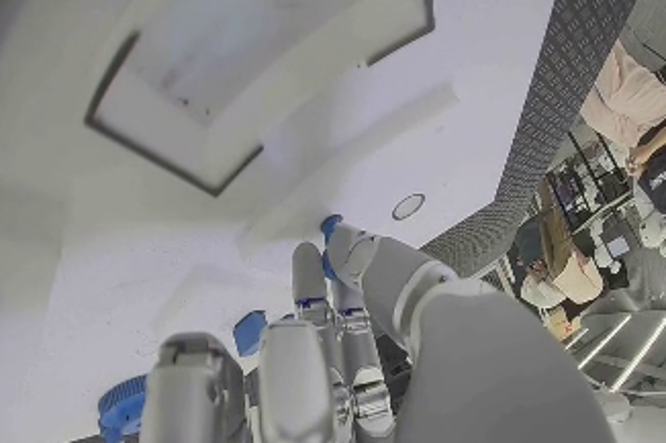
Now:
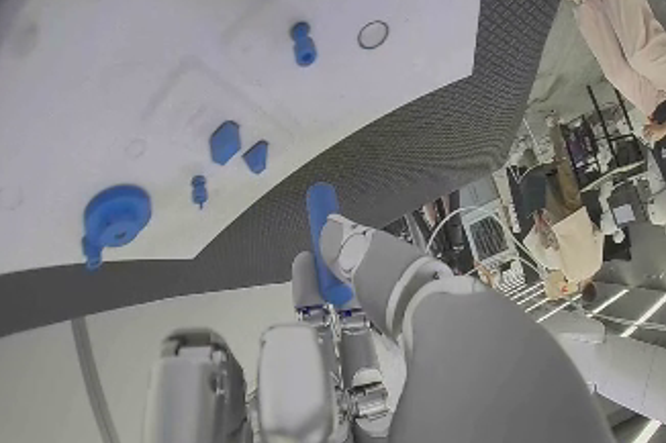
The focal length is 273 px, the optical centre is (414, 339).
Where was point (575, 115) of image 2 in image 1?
[559, 161]
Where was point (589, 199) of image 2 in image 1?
[581, 238]
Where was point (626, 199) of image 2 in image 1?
[618, 231]
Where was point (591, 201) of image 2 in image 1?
[583, 239]
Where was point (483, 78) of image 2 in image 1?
[502, 198]
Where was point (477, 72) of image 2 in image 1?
[497, 196]
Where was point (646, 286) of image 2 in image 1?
[648, 309]
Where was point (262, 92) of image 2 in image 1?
[289, 282]
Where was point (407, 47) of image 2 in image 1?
[438, 203]
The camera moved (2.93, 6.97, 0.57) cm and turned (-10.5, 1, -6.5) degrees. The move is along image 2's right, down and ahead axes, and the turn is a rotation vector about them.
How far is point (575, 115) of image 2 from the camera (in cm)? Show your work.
In image 1: (559, 161)
Lens distortion: too large to triangulate
Depth by eye ≈ 188.0 cm
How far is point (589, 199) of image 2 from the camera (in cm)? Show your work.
In image 1: (581, 238)
Lens distortion: too large to triangulate
Depth by eye ≈ 211.0 cm
